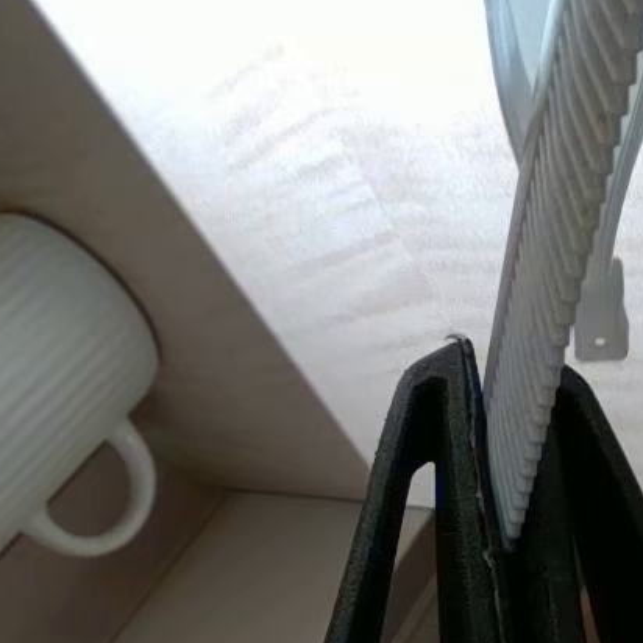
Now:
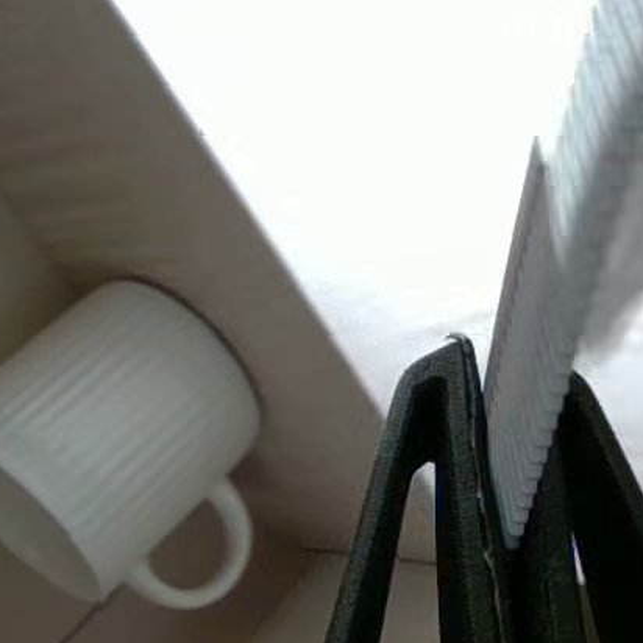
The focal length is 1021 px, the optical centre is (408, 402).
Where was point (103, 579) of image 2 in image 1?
out of view
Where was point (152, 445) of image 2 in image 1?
[43, 388]
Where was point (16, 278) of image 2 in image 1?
out of view
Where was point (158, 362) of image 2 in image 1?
[46, 300]
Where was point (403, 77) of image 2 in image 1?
out of view
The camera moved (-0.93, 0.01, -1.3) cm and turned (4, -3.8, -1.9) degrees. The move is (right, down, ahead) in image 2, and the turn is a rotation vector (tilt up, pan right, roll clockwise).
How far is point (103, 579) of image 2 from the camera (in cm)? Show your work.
In image 1: out of view, so can't triangulate
Depth ≈ 36.5 cm
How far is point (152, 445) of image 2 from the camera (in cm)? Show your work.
In image 1: (43, 388)
Lens distortion: small
With the camera's turn undone = (43, 388) rotated by (-4, 3.8, 1.9) degrees = (117, 448)
Disparity in x = 117 - 152 = -35 px
Pixels from centre = 117 - 408 = -291 px
Depth = (focal length · move right - pixels from centre · move ahead) / disparity = (1021 · (-0.93) - (-291) · (-1.3)) / (-35) = (-949.53 - 378.3) / (-35) = -1327.83 / (-35) = 37.9 cm
